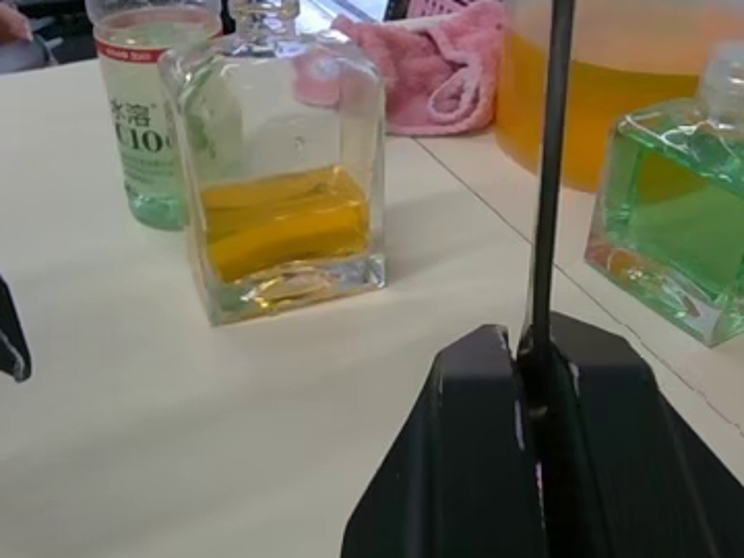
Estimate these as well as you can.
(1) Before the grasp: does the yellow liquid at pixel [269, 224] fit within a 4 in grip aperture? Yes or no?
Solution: yes
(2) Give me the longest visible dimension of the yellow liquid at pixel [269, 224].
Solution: 2.9 in
